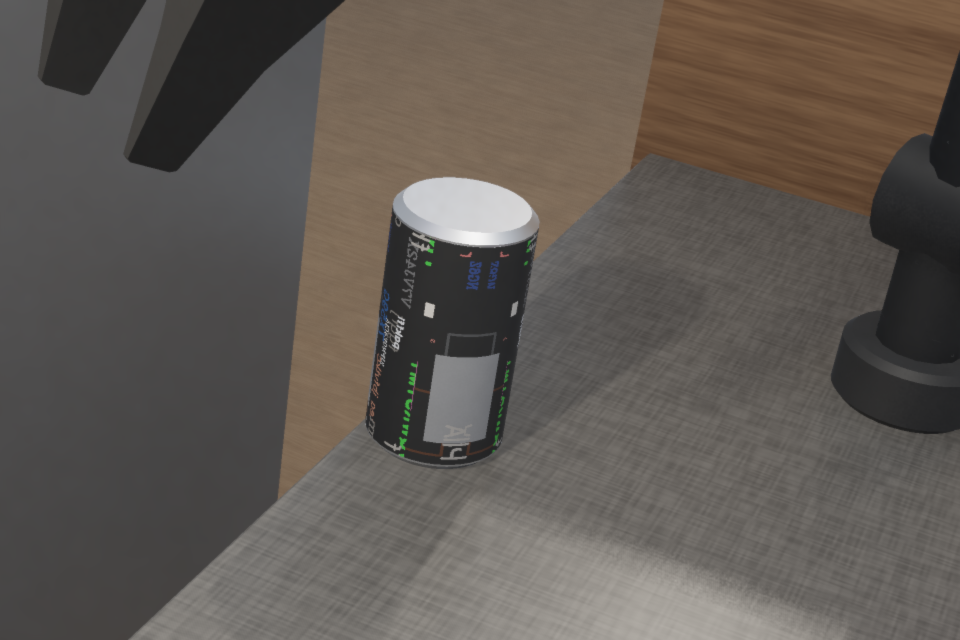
Relative to the camera, the can at (450, 321) sits at a depth of 0.73 m.
In terms of distance to the camera, between point (426, 581) and point (658, 383) the larger belongs to point (658, 383).
The range from the camera to point (181, 368) is 1.21 m.
